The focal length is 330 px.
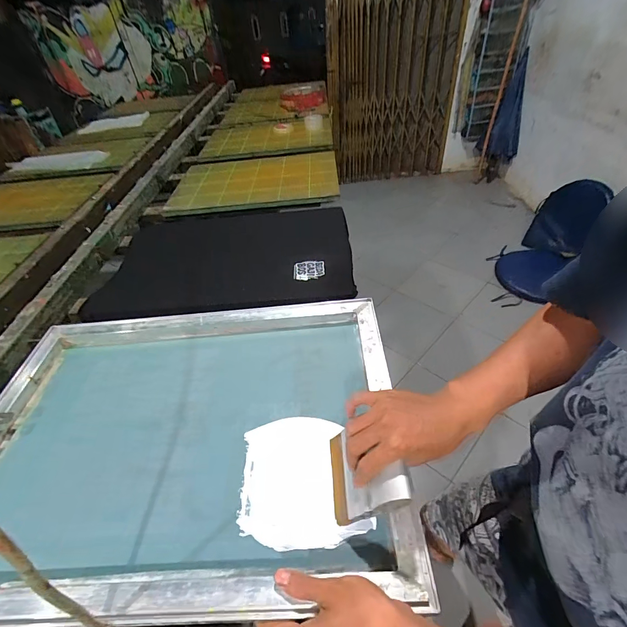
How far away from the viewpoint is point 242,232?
3.519ft

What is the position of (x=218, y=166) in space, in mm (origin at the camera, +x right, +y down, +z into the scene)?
(-382, -588, 1338)

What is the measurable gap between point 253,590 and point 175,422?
0.894 feet

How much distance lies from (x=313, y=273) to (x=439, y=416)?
484 mm

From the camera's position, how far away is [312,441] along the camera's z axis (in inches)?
19.47

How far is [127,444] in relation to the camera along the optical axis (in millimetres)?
521

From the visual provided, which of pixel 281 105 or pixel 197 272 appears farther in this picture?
pixel 281 105

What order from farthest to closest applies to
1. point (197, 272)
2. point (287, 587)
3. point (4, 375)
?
point (197, 272) → point (4, 375) → point (287, 587)

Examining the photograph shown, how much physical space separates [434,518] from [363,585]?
48.1 cm

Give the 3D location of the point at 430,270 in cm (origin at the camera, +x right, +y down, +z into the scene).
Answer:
(78.3, -28.4, 223.1)

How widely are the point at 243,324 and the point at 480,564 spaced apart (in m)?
0.558

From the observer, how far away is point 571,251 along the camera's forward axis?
2142 millimetres

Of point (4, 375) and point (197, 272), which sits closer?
point (4, 375)

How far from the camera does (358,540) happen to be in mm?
401

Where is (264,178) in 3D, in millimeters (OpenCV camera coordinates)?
(-179, -491, 1216)

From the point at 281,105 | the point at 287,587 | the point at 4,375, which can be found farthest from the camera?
the point at 281,105

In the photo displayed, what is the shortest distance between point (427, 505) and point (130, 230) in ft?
3.669

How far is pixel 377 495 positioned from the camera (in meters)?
0.355

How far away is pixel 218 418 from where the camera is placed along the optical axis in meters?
0.535

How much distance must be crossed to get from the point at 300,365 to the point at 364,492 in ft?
0.832

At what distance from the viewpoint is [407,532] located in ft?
1.250

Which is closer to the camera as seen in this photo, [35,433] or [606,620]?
[606,620]

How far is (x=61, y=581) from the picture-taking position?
396 millimetres
